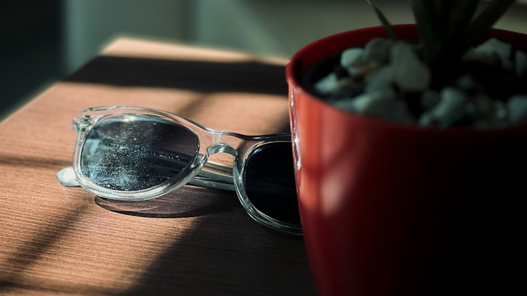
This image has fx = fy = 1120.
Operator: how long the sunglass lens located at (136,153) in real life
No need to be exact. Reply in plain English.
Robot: I'd guess 5 cm.
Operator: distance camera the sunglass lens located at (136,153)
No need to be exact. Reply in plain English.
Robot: Somewhere near 51 cm.
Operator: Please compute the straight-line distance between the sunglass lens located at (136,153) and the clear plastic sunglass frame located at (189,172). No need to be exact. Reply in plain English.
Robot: Close to 3 cm.
